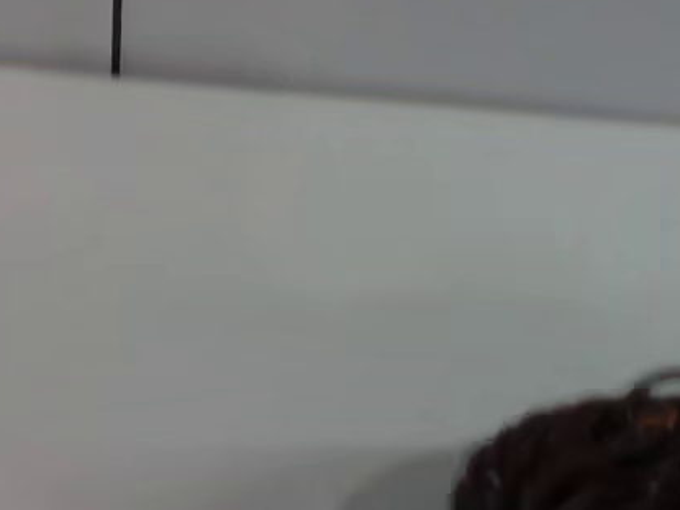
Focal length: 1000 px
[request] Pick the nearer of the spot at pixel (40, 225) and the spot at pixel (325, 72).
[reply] Pretty sure it's the spot at pixel (40, 225).
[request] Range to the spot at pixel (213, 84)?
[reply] Roughly 54.4 centimetres.
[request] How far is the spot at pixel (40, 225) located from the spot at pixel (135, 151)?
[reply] Roughly 6.6 centimetres.
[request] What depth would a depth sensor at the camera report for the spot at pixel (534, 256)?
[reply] Somewhere near 50.2 centimetres.
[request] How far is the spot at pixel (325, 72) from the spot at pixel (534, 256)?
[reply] roughly 15.5 centimetres
